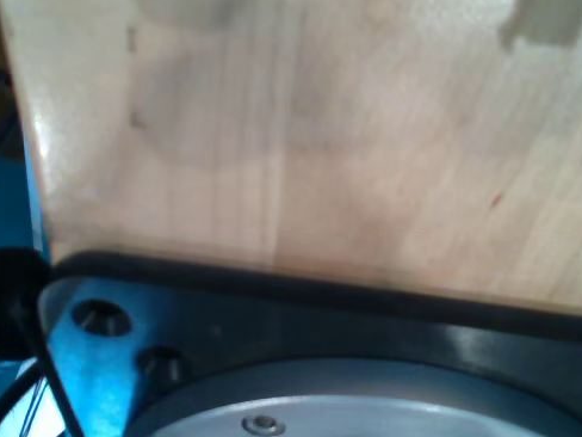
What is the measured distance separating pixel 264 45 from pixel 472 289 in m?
0.062

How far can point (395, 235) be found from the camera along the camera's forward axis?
12.9cm

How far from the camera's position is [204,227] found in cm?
13.2

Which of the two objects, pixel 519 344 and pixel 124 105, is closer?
pixel 124 105

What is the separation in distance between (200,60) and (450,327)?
2.68 inches

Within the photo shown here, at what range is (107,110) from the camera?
0.380ft

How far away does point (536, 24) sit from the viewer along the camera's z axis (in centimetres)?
10.0

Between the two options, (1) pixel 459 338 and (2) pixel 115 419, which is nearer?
(1) pixel 459 338

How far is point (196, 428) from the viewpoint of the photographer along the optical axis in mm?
144

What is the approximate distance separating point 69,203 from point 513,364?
8.9 cm

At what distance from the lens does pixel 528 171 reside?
0.117 meters

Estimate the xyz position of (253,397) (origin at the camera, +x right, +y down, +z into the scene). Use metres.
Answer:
(-0.007, 0.034, 0.137)

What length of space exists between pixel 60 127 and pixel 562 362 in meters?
0.101

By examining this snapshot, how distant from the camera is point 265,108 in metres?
0.113

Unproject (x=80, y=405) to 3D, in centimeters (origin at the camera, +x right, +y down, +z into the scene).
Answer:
(-4.9, 4.3, 16.7)

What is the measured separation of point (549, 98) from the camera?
0.108 meters

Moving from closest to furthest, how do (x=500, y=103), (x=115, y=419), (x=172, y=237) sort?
(x=500, y=103)
(x=172, y=237)
(x=115, y=419)

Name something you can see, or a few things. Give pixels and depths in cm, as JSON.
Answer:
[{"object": "tabletop", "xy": [284, 102], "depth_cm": 11.2}]
